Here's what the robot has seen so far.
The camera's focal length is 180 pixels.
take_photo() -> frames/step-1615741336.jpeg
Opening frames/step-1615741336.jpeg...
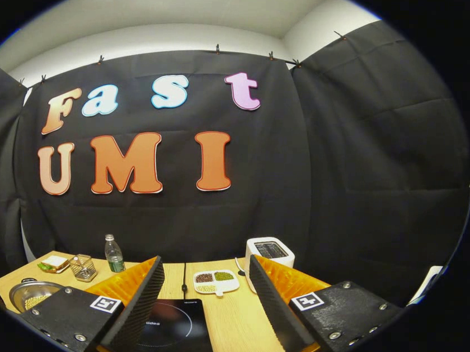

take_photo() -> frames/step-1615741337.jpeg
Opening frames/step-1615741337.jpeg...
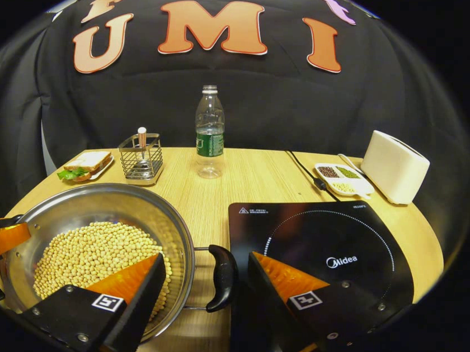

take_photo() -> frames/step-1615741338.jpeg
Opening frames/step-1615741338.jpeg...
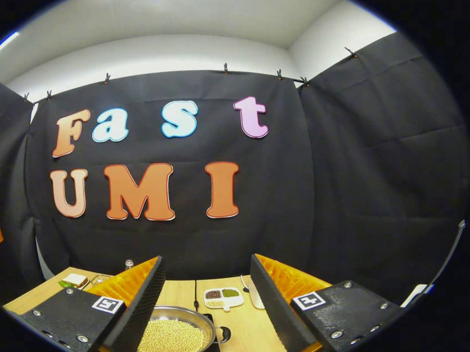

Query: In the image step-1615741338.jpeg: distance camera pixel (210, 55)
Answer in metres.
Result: Estimated at 1.148 metres.
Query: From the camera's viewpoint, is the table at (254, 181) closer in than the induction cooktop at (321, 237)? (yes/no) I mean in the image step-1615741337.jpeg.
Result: No
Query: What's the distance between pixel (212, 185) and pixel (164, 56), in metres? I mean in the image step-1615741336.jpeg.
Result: My estimate is 0.968 metres.
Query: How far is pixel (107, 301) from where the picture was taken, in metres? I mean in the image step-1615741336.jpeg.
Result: Roughly 0.050 metres from the viewpoint.
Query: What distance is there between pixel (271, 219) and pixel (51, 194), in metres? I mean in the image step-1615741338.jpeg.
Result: Looks like 1.331 metres.
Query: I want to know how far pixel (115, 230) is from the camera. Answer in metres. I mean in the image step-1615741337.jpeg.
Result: The depth is 0.215 metres.
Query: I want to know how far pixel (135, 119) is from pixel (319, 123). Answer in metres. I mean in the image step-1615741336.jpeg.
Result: Best guess: 1.018 metres.
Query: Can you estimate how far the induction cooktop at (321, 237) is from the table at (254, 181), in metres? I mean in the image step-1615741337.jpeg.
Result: 0.244 metres or so.
